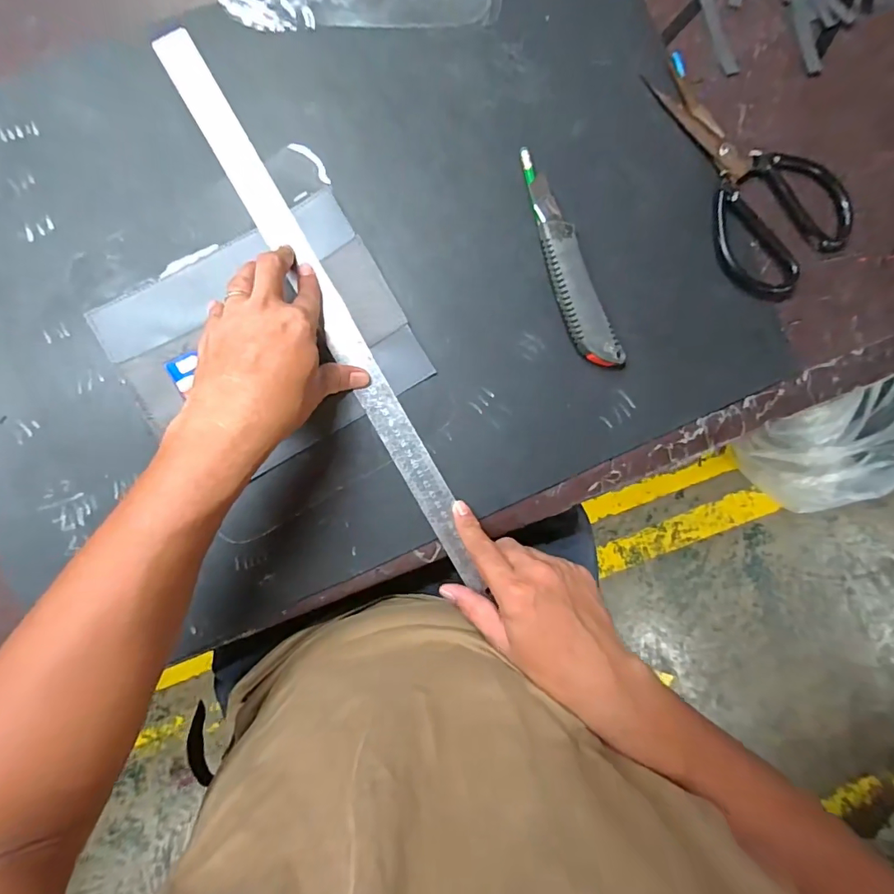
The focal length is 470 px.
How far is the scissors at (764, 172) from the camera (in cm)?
41.3
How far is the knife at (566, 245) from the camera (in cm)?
39.4
